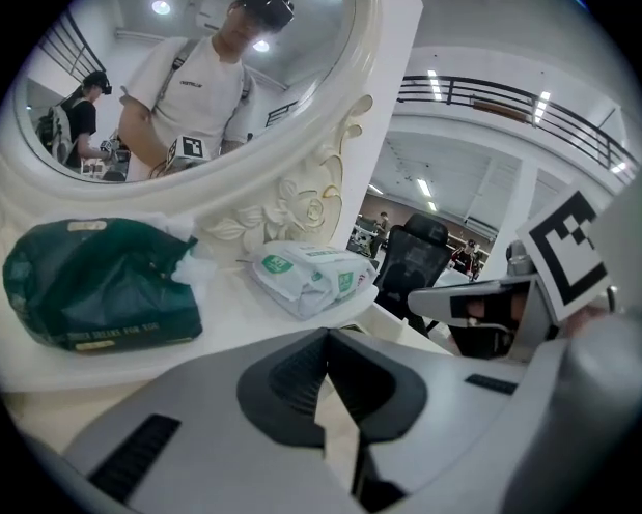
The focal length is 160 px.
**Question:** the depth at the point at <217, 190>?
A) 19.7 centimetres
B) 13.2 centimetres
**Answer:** B) 13.2 centimetres

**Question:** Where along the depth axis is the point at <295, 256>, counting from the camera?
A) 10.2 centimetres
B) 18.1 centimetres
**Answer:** B) 18.1 centimetres

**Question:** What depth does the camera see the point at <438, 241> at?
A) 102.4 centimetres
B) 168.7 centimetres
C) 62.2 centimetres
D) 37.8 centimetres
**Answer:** A) 102.4 centimetres

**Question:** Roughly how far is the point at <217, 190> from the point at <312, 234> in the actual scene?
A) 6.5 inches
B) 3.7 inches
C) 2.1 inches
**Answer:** A) 6.5 inches

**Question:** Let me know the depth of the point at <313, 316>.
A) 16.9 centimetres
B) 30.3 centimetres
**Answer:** A) 16.9 centimetres

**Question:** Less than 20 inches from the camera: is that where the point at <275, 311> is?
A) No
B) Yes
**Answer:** B) Yes

